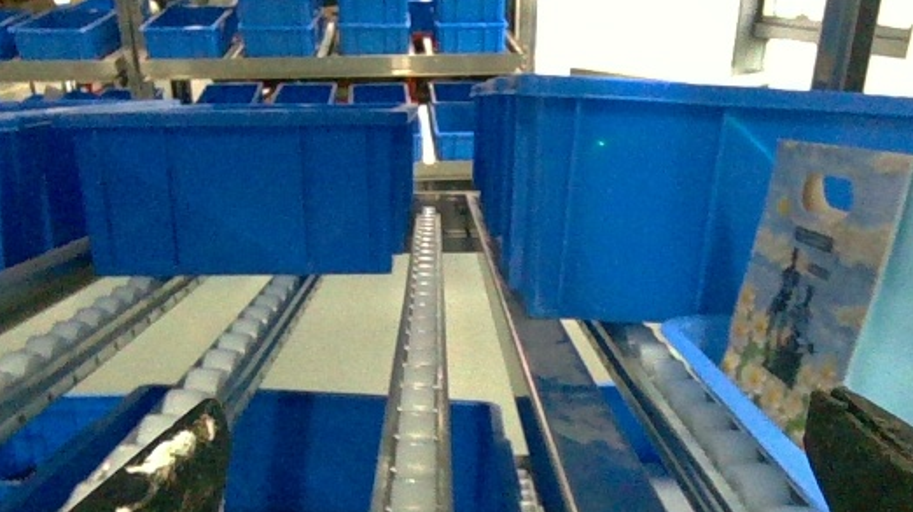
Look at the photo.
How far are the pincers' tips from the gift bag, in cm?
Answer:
28.3
